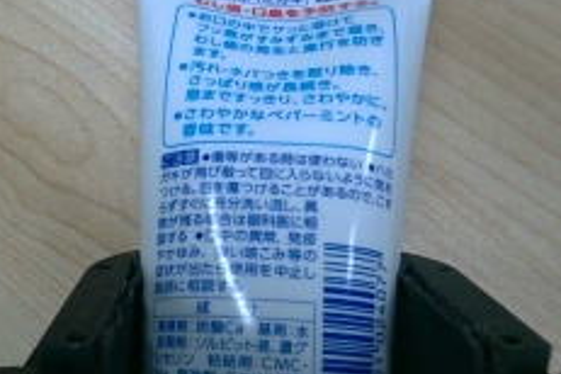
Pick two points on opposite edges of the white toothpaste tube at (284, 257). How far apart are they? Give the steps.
Physical span ≈ 3.9 cm
Endpoints: (142, 257), (399, 257)
Apparent span = 399 − 142 = 257 px
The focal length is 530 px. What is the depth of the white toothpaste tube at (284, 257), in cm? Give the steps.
Distance from the camera = focal length × physical span ÷ apparent span = 530 × 3.9 ÷ 257 = 8.0 cm
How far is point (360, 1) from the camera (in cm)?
9.4
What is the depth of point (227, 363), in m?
0.07
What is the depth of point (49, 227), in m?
0.12
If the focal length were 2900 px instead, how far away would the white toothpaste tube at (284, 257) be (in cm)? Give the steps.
Distance from the camera = focal length × physical span ÷ apparent span = 2900 × 3.9 ÷ 257 = 44.0 cm
